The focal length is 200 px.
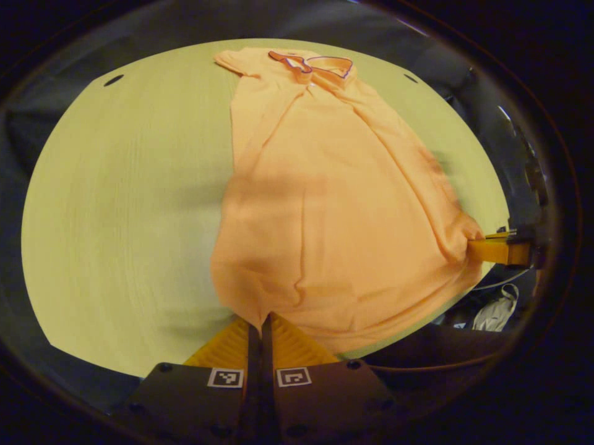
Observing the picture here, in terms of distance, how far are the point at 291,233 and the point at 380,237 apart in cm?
9.7

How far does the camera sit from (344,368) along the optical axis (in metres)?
0.065

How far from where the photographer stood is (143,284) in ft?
0.415

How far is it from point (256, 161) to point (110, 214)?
0.526 feet

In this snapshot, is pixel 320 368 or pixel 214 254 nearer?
pixel 320 368

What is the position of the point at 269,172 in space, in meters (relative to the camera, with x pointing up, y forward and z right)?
(0.053, 0.177, -0.024)

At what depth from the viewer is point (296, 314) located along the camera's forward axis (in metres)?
0.153

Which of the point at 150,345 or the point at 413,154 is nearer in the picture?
the point at 150,345

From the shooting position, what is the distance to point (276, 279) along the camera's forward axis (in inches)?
6.11

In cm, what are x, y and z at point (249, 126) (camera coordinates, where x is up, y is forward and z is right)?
(11.9, 18.7, -4.7)

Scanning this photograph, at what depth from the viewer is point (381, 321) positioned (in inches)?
6.95

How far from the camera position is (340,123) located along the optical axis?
219 millimetres

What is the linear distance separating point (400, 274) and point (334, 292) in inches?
3.44

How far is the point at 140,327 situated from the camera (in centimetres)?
11.4

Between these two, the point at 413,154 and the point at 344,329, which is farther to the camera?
the point at 413,154

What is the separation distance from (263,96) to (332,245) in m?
0.219

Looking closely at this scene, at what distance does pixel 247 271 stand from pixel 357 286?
10.5cm

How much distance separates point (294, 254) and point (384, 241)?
101 mm

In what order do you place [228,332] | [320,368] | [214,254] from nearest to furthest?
[320,368]
[228,332]
[214,254]

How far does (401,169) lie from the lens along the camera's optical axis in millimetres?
229

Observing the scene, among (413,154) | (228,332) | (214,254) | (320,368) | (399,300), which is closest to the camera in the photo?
(320,368)

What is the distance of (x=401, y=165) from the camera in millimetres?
230

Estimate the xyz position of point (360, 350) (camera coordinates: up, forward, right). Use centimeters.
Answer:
(-15.7, 16.8, 7.9)
